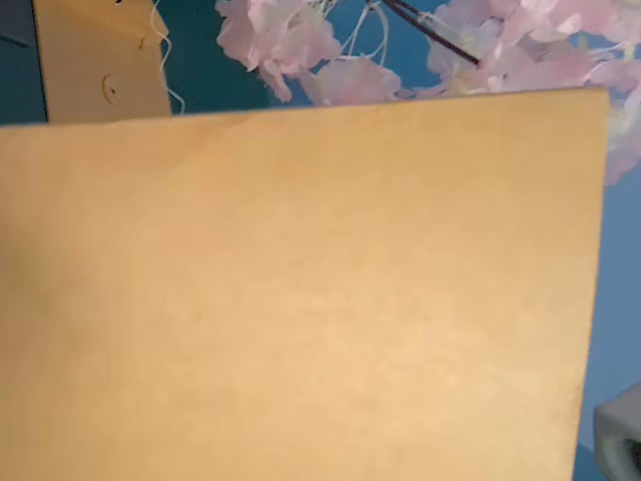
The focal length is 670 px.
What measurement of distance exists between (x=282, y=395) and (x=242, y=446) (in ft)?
0.046

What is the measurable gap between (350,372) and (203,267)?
46mm

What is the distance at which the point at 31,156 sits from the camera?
0.396 feet

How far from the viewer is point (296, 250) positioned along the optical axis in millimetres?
159

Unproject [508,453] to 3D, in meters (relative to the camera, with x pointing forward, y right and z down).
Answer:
(0.207, 0.042, 0.050)

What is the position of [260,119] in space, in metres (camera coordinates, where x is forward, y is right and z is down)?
(0.147, -0.013, -0.024)

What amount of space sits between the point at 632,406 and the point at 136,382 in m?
0.144

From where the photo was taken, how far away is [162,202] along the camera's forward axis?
5.44 inches

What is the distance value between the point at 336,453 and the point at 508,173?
2.93 inches

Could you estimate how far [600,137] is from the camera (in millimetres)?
198

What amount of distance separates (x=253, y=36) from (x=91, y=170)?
22.5cm

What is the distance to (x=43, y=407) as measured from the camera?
0.443 feet

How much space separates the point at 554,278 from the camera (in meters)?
0.201

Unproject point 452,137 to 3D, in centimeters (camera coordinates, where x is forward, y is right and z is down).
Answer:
(17.6, 2.7, -2.3)

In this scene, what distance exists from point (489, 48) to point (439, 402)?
212 millimetres

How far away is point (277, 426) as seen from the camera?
16.6cm

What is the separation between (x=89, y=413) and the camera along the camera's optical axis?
0.141m

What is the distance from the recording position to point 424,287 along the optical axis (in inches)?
7.10
